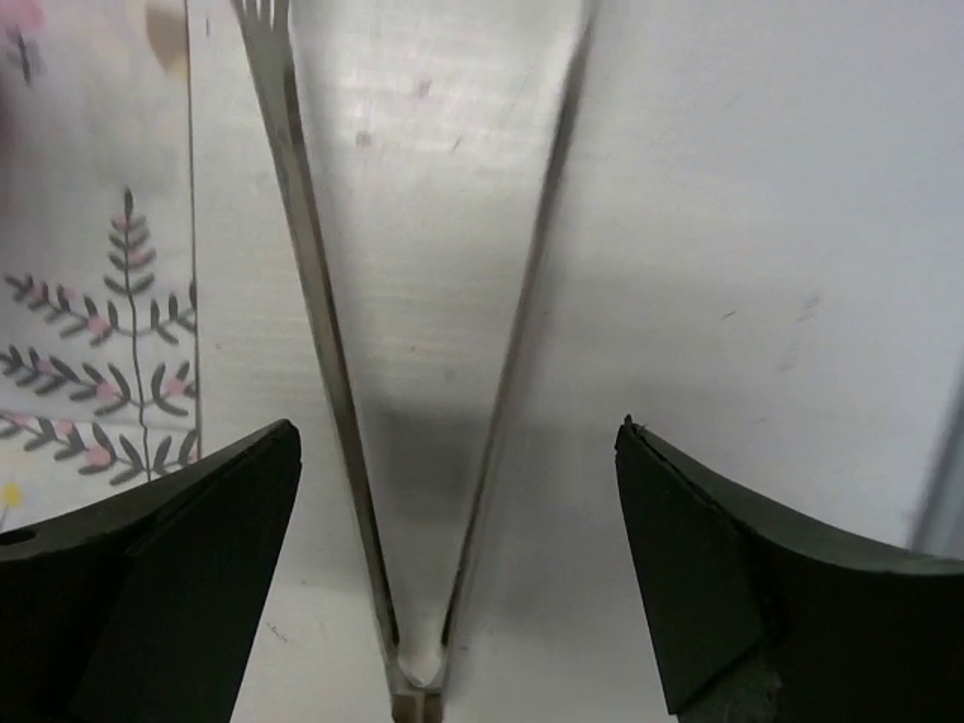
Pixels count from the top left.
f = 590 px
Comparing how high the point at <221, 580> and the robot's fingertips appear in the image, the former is lower.
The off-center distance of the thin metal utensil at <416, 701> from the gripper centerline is 2 centimetres to the left.
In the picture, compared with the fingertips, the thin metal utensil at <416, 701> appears lower.
